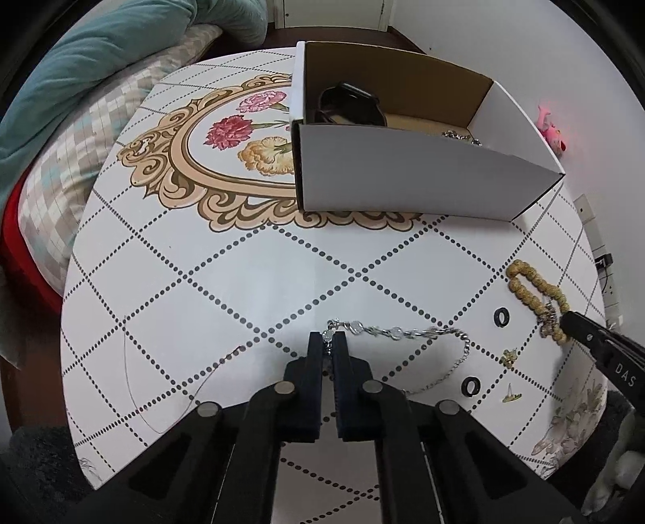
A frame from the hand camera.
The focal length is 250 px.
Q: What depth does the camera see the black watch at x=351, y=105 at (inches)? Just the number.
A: 6.5
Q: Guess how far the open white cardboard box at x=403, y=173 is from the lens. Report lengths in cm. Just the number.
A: 11.8
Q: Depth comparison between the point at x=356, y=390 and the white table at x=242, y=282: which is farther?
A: white table at x=242, y=282
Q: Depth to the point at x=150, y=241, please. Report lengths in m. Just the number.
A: 0.141
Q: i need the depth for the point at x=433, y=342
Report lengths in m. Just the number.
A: 0.131
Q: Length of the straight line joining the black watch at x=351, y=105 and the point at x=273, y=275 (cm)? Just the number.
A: 14.9
